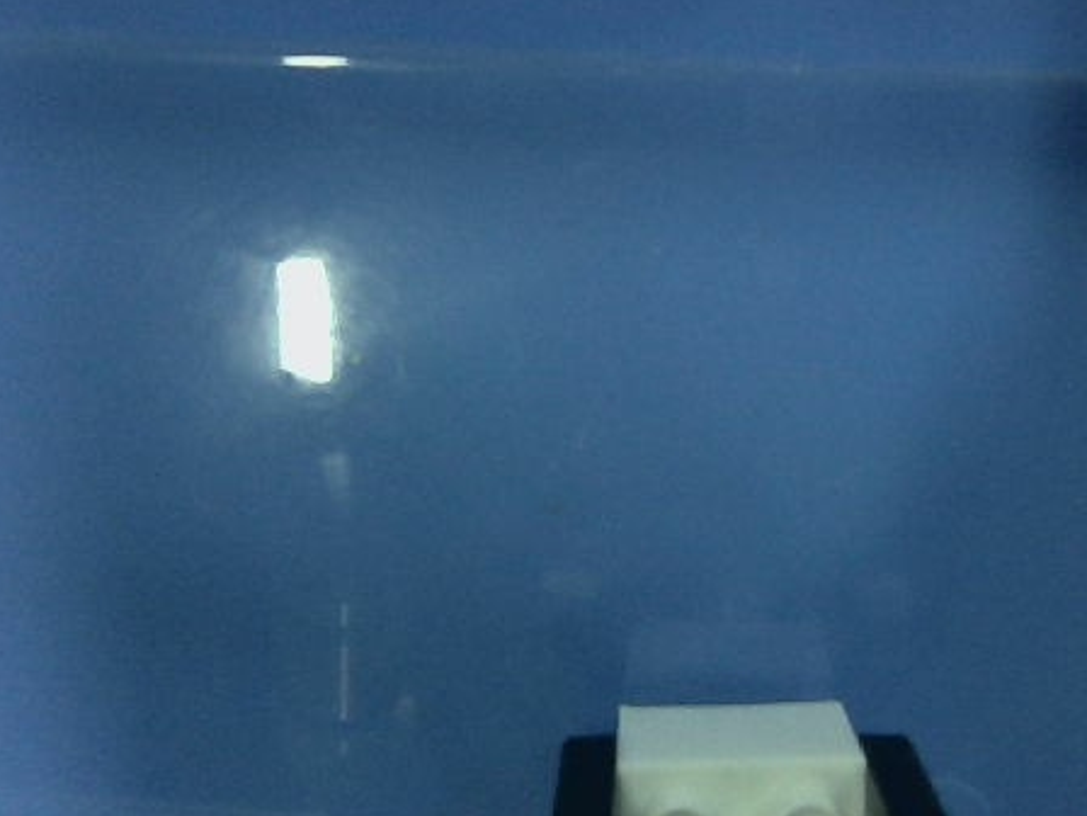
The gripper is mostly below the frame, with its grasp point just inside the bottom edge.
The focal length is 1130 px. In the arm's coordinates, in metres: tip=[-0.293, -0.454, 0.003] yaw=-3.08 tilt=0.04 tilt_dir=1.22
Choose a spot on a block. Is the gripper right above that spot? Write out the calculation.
Block: at (741, 800)
Spot straight below the gripper: (734, 806)
Error right in the picture ≈ 0.000 m
Error up in the picture ≈ 0.010 m
Picture right, in the arm's axes = (cos(yaw), sin(yaw)) = (cos(-3.08), sin(-3.08)) = (-0.998, -0.062)
Picture up, in the arm's axes = (-sin(yaw), cos(yaw)) = (0.062, -0.998)
Move = error right * picture right + error up * picture up = 0.000 * (-0.998, -0.062) + 0.010 * (0.062, -0.998) = (0.001, -0.010) m
New position = tip + move = (-0.293, -0.454) + (0.001, -0.010) = (-0.292, -0.464) m
Length of the move = sqrt(0.001^2 + (-0.010)^2) = 0.010 m
Lined up (within 0.02 m)? 0.010 < 0.02, so yes
